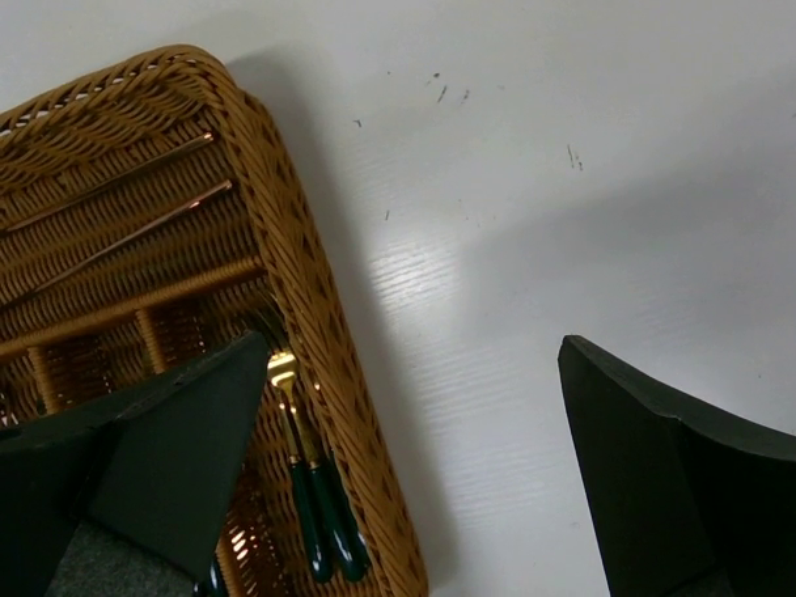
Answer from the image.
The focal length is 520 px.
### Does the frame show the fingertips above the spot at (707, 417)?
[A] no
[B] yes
[B]

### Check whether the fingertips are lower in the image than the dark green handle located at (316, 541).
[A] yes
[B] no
[B]

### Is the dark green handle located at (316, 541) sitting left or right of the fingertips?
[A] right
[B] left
[B]

